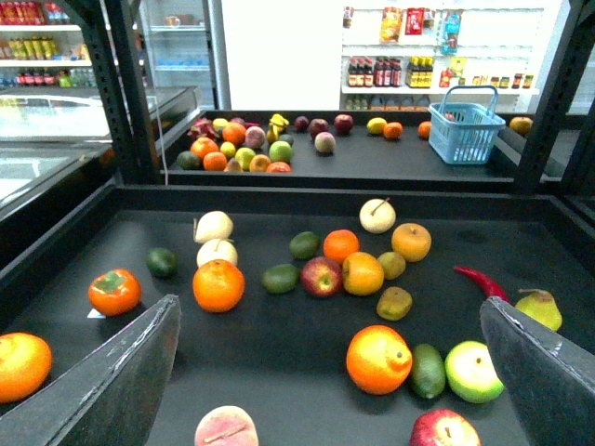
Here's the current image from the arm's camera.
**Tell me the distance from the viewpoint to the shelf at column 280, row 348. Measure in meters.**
0.633 meters

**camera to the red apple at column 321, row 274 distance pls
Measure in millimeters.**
717 millimeters

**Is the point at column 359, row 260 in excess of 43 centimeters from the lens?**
Yes

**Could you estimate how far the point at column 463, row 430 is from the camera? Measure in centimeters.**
45.1 centimeters

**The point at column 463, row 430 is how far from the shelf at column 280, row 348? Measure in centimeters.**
29.9 centimeters

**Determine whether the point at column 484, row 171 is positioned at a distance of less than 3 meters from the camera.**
Yes

